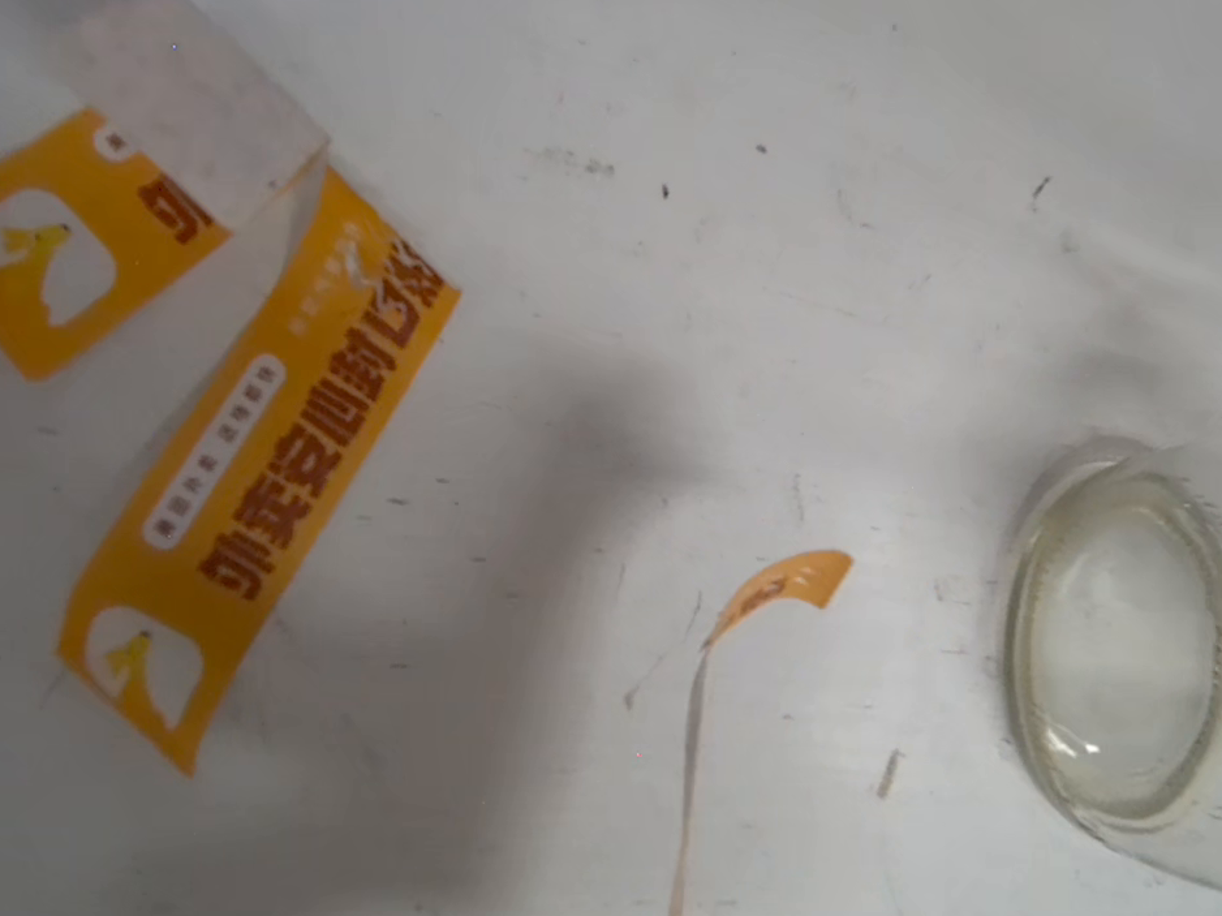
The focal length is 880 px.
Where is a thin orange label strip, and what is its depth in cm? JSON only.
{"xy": [205, 547], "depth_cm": 10.6}
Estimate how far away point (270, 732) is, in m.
0.110
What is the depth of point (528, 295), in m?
0.126
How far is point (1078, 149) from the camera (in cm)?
17.8
